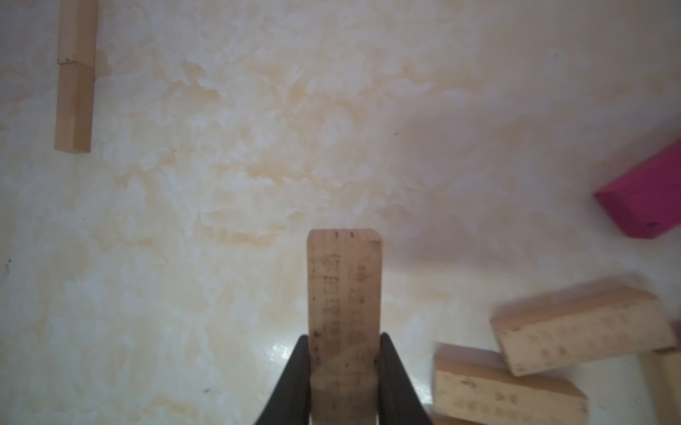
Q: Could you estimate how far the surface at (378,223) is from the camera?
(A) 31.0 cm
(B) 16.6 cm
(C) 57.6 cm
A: (B)
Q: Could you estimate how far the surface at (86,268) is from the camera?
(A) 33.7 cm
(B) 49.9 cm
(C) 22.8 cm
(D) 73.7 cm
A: (C)
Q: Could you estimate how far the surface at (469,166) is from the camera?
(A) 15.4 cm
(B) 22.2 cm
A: (A)
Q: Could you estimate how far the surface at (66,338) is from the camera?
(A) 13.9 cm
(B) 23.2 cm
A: (B)
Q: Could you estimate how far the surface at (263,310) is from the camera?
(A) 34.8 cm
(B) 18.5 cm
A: (B)
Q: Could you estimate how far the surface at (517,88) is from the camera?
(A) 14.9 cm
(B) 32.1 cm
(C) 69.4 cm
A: (A)
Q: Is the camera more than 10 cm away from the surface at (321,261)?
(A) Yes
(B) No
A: (B)
